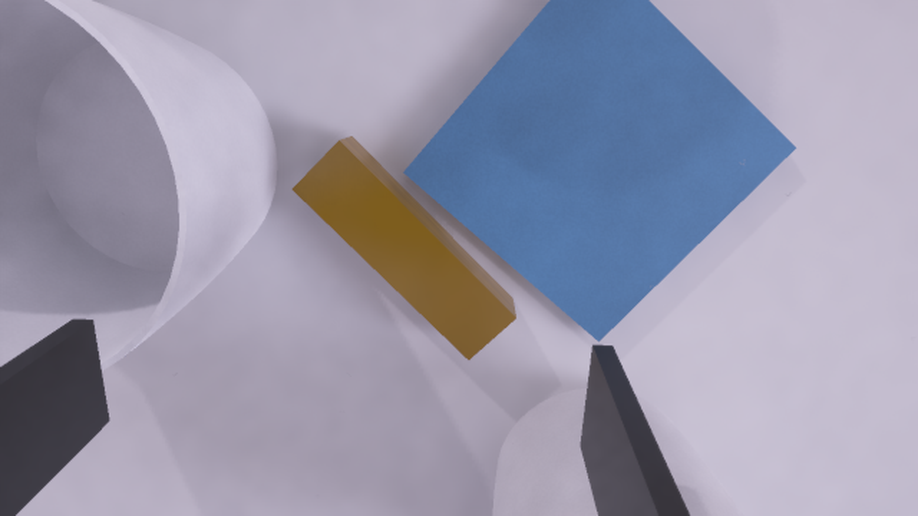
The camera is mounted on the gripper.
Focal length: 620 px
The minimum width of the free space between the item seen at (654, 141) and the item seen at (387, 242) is 5 mm.
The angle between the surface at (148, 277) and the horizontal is 82°.
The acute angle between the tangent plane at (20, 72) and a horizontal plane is 84°.
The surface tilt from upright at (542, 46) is 90°.
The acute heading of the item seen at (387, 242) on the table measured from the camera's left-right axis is 46°.
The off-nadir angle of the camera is 15°.
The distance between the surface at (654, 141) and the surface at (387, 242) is 87 mm.
